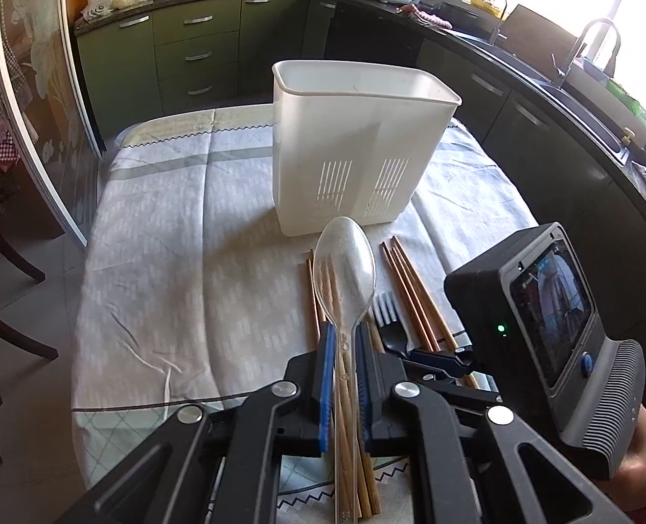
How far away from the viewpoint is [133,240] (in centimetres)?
27.2

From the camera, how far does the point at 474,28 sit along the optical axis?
0.993 m

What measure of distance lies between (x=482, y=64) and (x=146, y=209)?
3.214ft

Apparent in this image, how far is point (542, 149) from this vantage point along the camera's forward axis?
0.659m

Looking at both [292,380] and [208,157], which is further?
[208,157]

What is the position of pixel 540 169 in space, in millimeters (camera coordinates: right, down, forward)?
(642, -275, 693)

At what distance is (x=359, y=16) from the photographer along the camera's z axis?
1.002 meters

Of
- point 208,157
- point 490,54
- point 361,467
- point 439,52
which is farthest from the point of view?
point 439,52

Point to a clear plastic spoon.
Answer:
(346,275)

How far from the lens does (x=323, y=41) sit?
129.1 centimetres

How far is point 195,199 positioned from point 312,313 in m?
0.183

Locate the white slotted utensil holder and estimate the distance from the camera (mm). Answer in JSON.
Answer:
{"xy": [360, 153], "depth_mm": 222}

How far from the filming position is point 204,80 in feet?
4.522

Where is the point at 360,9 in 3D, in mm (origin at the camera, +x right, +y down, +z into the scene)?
(143, -1118, 977)

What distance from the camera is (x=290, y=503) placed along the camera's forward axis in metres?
0.169

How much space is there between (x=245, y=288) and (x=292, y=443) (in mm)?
207

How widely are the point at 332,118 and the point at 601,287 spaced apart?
3.114ft

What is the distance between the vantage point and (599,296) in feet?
2.051
